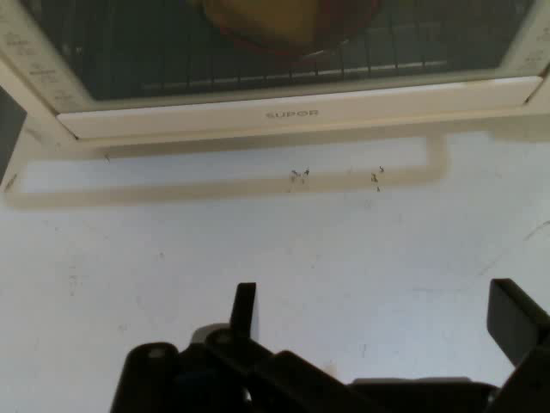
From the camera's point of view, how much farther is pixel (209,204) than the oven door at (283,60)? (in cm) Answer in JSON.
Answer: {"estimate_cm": 9.8}
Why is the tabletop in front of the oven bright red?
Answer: The tabletop isn't red; it is a whitish color.
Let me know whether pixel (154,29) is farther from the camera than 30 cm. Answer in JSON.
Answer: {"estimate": true}
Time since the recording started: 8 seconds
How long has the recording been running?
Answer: 8 seconds
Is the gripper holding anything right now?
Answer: No, the gripper's jaws are open with nothing between them.
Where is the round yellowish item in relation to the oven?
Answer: The round yellowish item is inside the oven, behind the glass.
